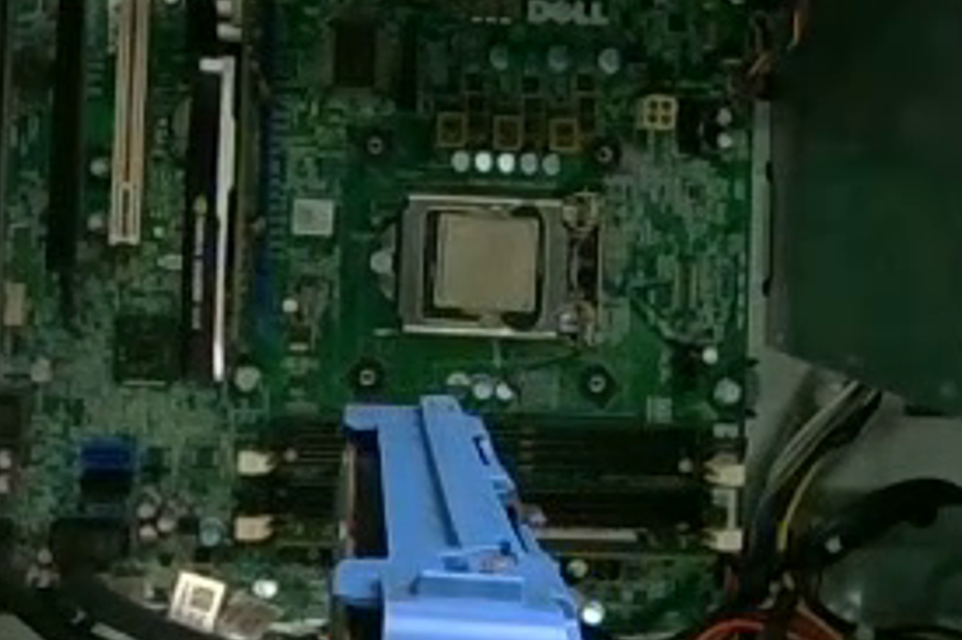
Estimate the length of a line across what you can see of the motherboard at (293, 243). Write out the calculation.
Real size ≈ 24.1 cm
Edge pixels: (4, 233), (749, 259)
Size in pixels = √((749 − 4)² + (259 − 233)²) = 745 px
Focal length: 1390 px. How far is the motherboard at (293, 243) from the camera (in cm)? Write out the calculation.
Depth = focal length × real size ÷ size in pixels = 1390 × 24.1 ÷ 745 = 45.0 cm
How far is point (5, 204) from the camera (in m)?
0.44
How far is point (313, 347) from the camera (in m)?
0.45
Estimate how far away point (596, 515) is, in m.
0.44
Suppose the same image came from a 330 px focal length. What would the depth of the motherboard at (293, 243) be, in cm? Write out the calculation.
Depth = focal length × real size ÷ size in pixels = 330 × 24.1 ÷ 745 = 10.7 cm
